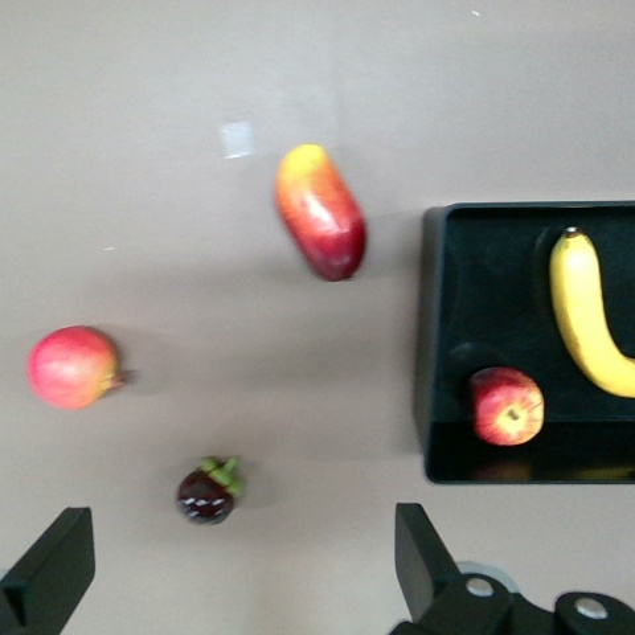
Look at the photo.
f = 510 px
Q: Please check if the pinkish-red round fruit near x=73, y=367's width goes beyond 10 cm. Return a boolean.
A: false
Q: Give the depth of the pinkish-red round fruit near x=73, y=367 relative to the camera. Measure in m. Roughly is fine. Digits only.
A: 0.47
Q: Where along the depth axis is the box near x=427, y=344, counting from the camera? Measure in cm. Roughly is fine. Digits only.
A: 45
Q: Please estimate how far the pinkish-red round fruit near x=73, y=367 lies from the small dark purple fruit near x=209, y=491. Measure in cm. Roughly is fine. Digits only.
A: 18
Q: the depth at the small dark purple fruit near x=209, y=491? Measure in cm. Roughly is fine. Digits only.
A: 52
